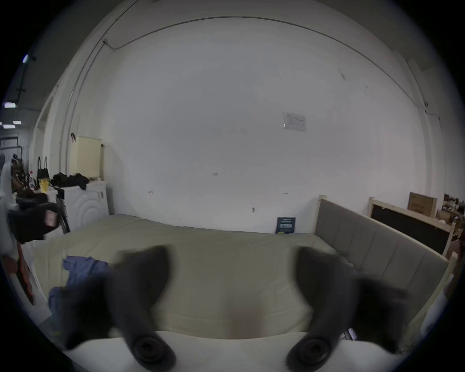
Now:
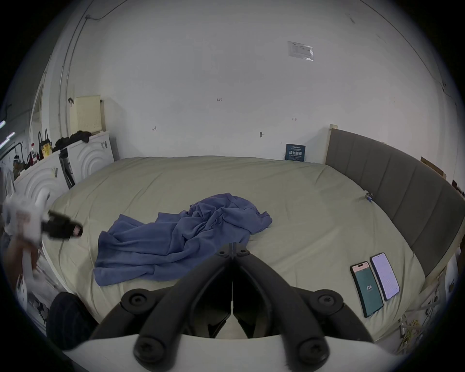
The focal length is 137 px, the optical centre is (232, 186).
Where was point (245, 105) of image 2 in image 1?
[239, 181]
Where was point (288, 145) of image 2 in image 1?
[279, 219]
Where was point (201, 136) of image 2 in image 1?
[196, 208]
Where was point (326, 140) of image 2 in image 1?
[315, 210]
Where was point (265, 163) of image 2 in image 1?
[256, 241]
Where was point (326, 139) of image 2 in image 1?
[315, 209]
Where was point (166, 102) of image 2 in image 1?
[164, 169]
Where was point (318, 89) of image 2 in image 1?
[309, 160]
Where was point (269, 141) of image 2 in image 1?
[261, 215]
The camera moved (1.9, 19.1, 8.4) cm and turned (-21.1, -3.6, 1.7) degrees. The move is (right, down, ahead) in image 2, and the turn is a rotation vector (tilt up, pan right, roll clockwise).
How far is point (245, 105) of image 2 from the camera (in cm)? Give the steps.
Match in image 1: (239, 181)
Lens distortion: too large to triangulate
Depth ≈ 96.2 cm
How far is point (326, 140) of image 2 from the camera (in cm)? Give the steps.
Match in image 1: (315, 210)
Lens distortion: too large to triangulate
Depth ≈ 99.4 cm
